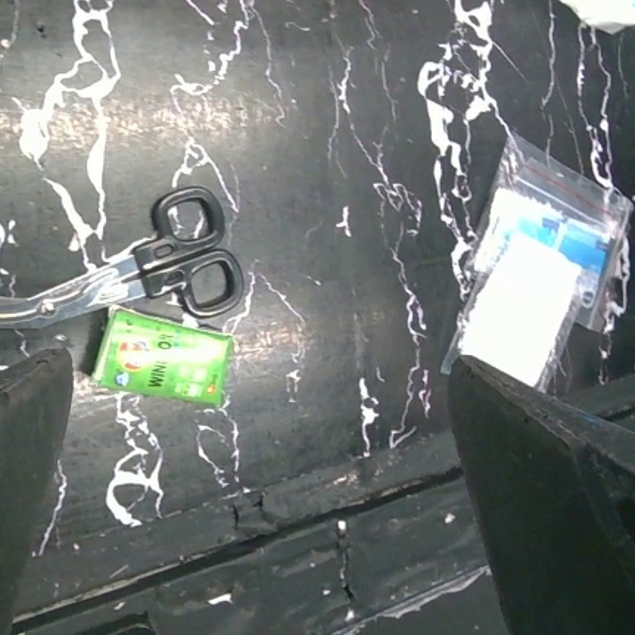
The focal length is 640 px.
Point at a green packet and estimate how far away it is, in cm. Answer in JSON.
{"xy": [162, 358], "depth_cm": 28.1}
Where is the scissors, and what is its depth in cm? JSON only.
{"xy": [151, 273], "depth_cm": 29.5}
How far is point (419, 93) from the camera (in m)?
0.356
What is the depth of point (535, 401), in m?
0.108
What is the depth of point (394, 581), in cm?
37.5
